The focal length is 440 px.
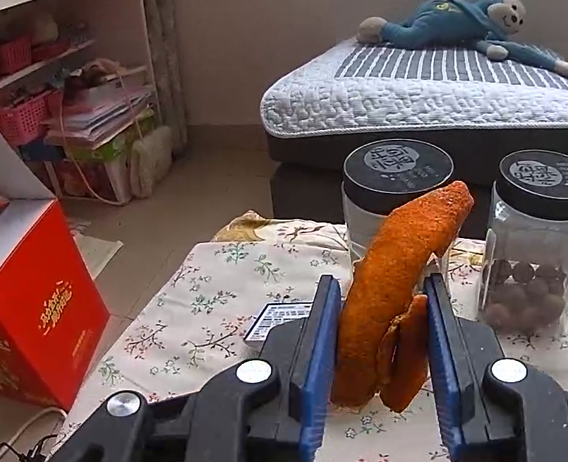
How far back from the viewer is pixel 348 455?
1.016 ft

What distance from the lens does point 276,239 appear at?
53.4 cm

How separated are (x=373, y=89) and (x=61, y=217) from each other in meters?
0.580

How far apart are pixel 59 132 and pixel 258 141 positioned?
627 mm

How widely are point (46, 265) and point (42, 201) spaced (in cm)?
11.3

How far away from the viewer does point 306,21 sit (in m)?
1.122

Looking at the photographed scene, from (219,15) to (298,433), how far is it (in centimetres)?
131.5

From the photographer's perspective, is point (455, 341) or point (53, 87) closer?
point (455, 341)

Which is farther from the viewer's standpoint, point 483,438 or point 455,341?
point 455,341

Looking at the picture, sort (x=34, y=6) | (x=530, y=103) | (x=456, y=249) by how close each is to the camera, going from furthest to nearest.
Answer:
(x=34, y=6) → (x=530, y=103) → (x=456, y=249)

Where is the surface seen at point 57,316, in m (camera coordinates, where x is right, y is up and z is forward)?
(-0.403, -0.155, 0.682)

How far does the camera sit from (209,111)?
54.43 inches

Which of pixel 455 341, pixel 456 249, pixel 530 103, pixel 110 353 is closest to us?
pixel 455 341

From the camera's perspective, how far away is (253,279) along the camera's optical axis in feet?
1.612

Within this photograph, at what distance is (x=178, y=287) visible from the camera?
504mm

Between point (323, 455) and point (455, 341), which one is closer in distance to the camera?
point (455, 341)

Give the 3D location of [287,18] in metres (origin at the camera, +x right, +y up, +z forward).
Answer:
(-0.011, 0.596, 1.132)

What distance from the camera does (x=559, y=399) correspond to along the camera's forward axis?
6.3 cm

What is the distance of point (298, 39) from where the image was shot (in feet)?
3.808

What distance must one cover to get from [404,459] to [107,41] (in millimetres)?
1352

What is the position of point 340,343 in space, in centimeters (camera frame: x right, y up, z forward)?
(1.3, -2.8, 10.6)

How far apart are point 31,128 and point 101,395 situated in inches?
38.28

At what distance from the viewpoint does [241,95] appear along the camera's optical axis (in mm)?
1318
